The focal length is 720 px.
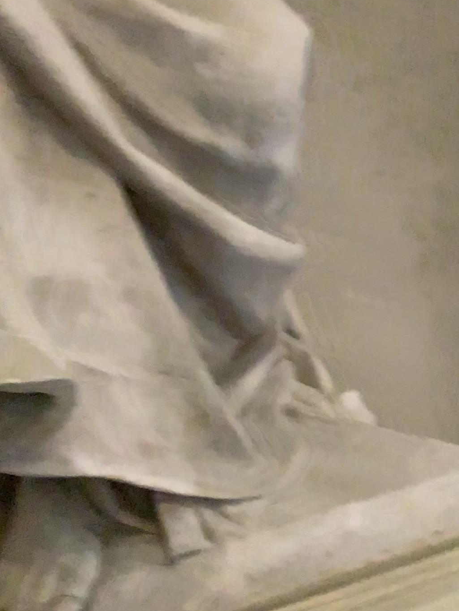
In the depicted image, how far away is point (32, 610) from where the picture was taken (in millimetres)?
1189

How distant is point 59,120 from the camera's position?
1.11 metres

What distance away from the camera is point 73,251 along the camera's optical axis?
3.71 ft

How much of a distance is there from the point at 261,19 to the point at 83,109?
396 mm

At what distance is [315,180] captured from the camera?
2431 millimetres

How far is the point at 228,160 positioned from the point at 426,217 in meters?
1.23

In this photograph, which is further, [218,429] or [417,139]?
[417,139]

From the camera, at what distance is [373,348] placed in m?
2.41

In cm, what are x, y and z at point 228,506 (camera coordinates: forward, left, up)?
(140, 0, -40)

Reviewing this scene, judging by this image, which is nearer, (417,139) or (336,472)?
(336,472)

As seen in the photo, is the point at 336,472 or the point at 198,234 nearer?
the point at 198,234

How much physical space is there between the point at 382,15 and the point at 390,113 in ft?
1.03

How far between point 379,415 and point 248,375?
867 mm

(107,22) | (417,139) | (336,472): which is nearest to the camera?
(107,22)

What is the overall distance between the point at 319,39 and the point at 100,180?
5.09 ft

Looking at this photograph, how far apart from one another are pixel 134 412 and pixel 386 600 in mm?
621

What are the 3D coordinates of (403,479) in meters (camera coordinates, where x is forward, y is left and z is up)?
(1.50, -0.37, -0.37)

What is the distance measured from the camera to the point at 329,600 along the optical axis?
1339 millimetres

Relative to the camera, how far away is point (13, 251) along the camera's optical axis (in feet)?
3.37

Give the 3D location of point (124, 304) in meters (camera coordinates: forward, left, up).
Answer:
(1.19, 0.17, 0.00)

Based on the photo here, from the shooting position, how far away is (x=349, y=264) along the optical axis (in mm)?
2415

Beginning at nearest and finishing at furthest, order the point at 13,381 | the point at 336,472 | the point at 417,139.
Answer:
the point at 13,381, the point at 336,472, the point at 417,139

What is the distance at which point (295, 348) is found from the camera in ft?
6.80
